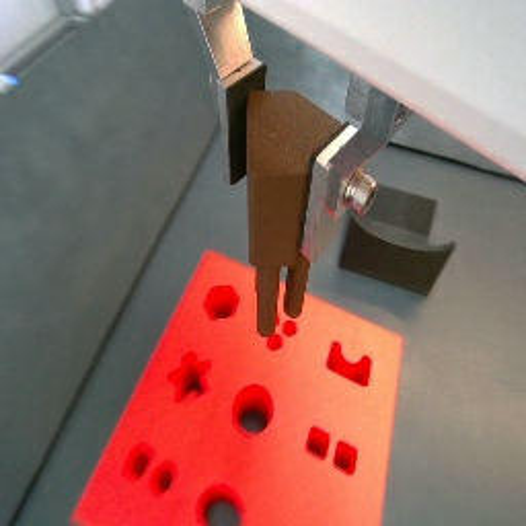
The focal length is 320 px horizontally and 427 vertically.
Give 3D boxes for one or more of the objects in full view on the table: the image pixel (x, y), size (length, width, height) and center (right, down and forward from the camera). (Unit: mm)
- black curved plastic block: [391, 245]; [115, 108, 63]; [173, -37, 433] mm

